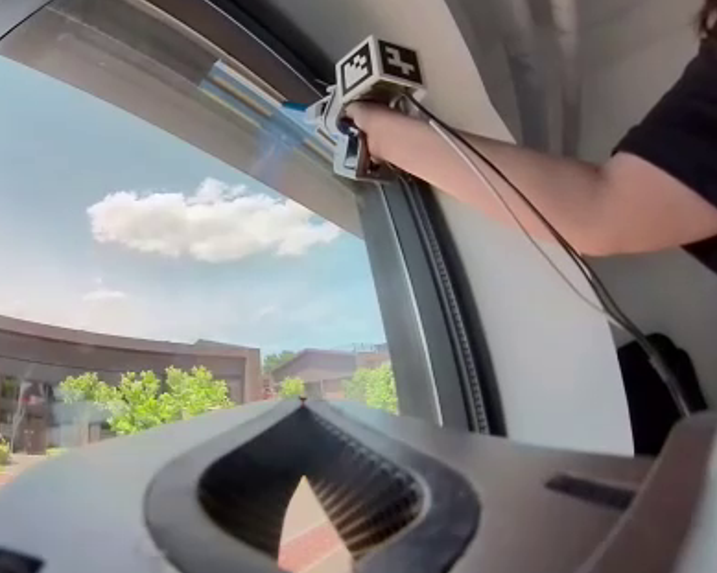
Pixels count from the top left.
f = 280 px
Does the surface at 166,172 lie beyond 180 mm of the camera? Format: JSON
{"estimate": true}
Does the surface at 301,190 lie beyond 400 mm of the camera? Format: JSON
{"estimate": true}
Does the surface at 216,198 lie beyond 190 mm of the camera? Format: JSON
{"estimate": true}
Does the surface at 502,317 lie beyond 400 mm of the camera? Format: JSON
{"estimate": true}
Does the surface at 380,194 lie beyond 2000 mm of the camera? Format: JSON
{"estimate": false}
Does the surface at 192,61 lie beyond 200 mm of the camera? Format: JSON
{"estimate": true}
